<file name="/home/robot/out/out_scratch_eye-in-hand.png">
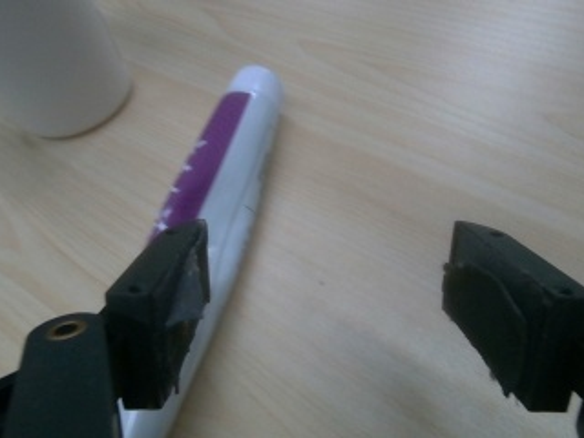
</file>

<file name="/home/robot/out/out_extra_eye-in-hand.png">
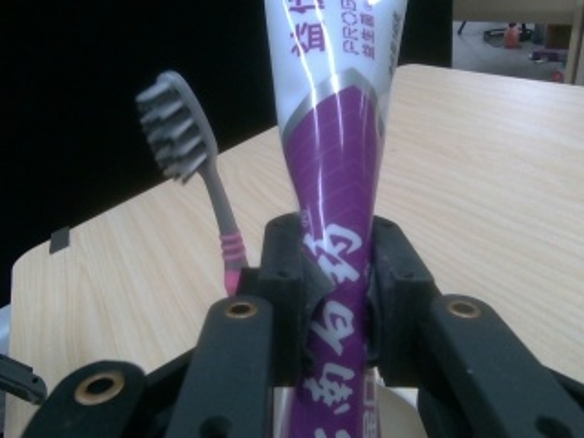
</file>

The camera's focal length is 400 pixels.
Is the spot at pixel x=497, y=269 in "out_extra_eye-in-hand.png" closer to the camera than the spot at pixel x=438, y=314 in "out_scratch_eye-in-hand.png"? no
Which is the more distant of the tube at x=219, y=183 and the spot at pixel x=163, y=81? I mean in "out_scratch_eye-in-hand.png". the spot at pixel x=163, y=81
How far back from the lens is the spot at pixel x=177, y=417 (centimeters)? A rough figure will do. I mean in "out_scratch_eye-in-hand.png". 14 centimetres
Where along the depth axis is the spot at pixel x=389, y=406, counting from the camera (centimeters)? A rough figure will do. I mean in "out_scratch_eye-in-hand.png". 13 centimetres
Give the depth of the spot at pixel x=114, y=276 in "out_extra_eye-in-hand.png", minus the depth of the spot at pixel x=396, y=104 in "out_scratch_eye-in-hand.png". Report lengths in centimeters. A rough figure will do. 15 centimetres
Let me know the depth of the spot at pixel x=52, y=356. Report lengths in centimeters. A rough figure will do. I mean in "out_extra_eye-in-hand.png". 30 centimetres
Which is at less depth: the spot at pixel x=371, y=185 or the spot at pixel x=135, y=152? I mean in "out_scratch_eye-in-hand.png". the spot at pixel x=371, y=185
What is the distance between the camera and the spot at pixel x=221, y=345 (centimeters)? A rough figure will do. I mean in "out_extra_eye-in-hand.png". 6 centimetres
